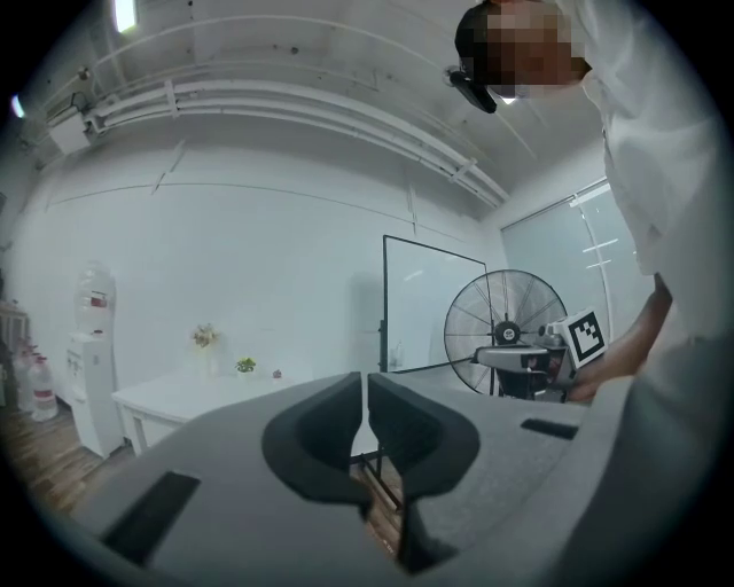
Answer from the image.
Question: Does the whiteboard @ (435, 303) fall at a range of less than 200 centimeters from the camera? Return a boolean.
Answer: true

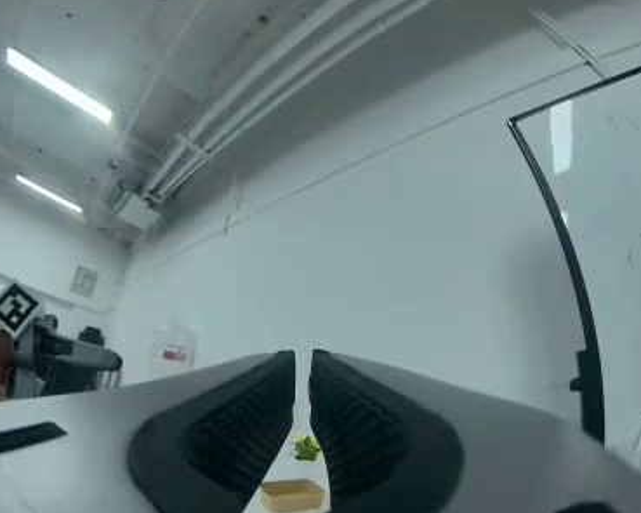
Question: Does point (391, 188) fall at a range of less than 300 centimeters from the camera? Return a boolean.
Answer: true

